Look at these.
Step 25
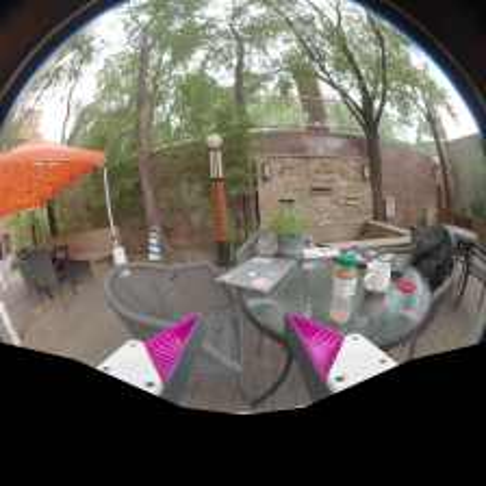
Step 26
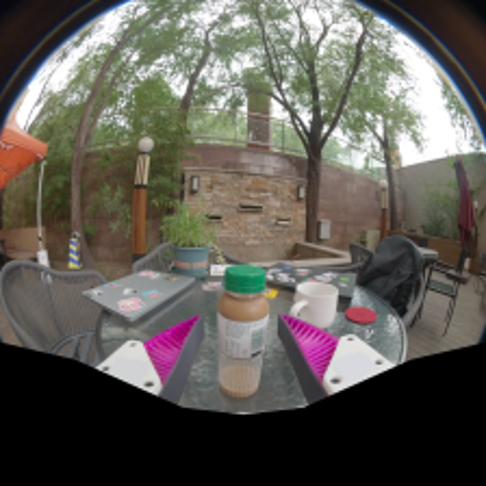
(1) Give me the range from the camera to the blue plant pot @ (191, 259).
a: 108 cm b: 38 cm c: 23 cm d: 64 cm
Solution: d
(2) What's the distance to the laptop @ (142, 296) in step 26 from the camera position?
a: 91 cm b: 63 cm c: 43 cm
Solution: c
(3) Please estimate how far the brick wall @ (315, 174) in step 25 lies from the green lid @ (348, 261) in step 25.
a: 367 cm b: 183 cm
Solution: a
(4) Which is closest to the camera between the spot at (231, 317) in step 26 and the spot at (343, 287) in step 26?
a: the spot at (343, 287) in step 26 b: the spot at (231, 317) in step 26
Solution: b
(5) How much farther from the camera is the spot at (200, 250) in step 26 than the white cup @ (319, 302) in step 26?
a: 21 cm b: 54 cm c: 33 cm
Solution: c
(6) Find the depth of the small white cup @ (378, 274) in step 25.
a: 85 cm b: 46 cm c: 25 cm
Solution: b
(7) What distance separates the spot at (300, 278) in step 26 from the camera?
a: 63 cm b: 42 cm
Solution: a
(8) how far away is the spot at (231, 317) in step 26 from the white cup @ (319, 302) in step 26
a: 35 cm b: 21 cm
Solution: b
